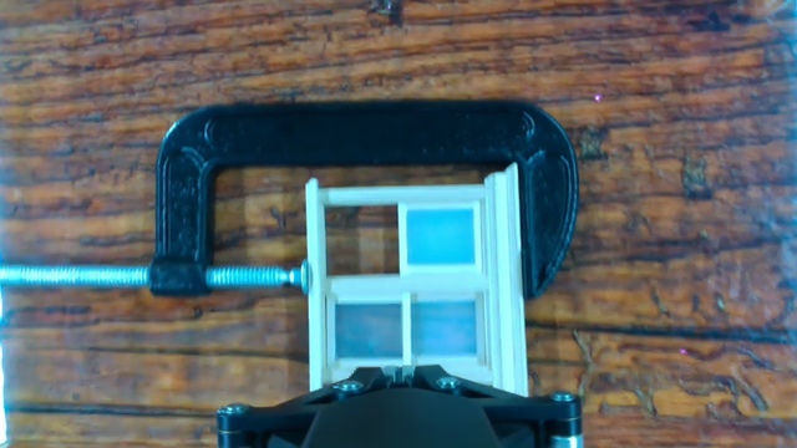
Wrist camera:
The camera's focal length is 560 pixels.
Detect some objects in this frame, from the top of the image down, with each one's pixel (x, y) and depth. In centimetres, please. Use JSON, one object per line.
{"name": "black metal C-clamp", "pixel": [207, 141], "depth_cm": 40.4}
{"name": "white miniature window frame", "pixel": [495, 279], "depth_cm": 39.4}

